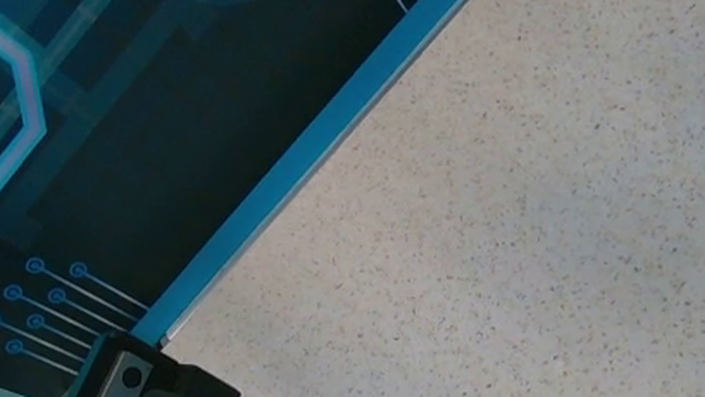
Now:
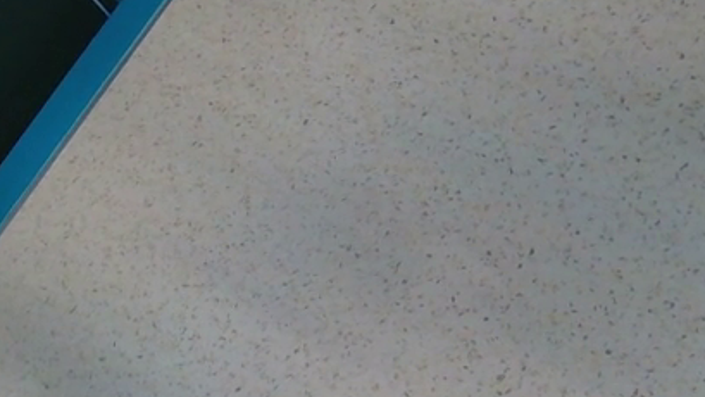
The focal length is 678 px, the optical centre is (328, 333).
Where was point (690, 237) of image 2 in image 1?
out of view
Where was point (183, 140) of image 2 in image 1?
[465, 136]
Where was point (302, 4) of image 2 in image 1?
[609, 3]
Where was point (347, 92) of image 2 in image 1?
[648, 97]
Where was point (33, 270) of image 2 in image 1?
[308, 245]
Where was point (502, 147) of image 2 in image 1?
out of view
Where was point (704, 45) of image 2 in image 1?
out of view
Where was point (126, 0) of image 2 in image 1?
out of view
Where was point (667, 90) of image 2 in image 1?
out of view
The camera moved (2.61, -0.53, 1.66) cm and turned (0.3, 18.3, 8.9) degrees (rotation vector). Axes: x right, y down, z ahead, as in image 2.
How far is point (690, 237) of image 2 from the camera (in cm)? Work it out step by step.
Same point in image 1: out of view, so can't triangulate
Depth by eye ≈ 39.5 cm
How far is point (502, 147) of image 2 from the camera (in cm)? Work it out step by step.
Same point in image 1: out of view, so can't triangulate
Depth by eye ≈ 45.9 cm
